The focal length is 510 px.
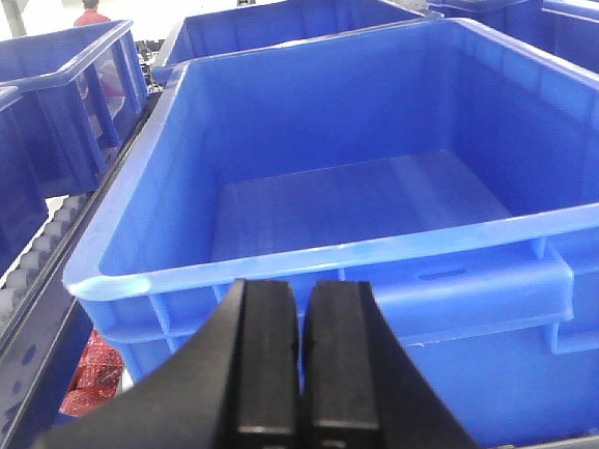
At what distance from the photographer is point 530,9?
0.68 meters

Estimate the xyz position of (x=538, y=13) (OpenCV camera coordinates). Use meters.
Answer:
(0.314, -0.277, 0.674)

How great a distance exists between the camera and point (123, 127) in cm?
75.3

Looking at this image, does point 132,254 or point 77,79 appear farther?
point 77,79

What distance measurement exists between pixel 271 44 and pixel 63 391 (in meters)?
0.71

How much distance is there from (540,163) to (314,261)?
27.5 centimetres

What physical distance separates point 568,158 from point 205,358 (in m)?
0.35

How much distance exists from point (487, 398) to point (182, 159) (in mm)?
307

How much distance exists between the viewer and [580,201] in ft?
1.16

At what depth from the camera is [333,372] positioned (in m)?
0.09

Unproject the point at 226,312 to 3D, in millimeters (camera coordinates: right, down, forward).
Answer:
(-15, 18, 104)

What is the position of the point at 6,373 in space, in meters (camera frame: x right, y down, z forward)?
(-0.224, 0.114, 0.394)

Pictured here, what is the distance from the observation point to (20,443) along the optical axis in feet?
1.21

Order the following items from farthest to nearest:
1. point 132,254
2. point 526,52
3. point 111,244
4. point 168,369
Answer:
point 526,52 > point 132,254 > point 111,244 > point 168,369

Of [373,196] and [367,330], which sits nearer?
[367,330]

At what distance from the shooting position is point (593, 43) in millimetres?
544

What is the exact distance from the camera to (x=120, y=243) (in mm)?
260

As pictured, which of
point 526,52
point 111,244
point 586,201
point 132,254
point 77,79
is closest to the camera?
point 111,244

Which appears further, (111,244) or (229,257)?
(229,257)

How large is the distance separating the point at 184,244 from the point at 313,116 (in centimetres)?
26.8

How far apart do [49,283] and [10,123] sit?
206 millimetres

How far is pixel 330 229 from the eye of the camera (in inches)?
20.22

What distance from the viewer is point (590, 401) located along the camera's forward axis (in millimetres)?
275
